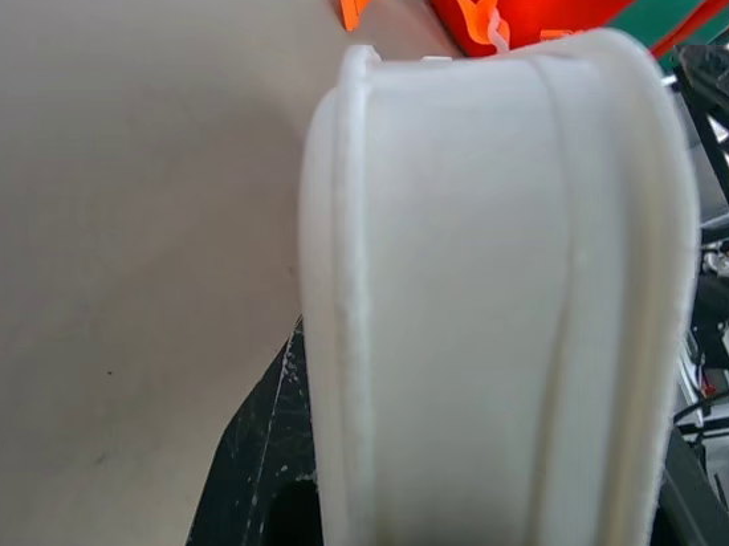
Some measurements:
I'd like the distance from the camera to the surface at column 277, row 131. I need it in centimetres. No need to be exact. 21 centimetres
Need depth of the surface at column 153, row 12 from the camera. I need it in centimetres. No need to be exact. 18 centimetres
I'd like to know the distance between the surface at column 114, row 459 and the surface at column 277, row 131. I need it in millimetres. 139 millimetres
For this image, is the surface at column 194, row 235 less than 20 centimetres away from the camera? Yes
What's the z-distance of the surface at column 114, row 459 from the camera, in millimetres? 115 millimetres
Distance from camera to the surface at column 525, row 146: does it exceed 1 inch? Yes
